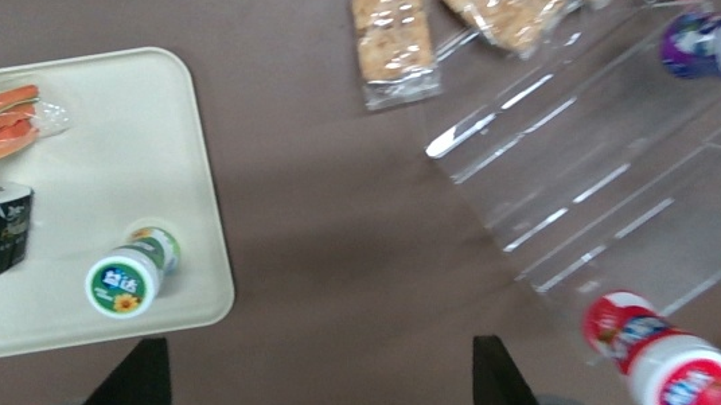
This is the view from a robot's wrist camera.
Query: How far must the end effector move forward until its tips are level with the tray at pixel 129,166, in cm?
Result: Approx. 32.3 centimetres.
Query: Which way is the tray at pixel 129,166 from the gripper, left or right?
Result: Left.
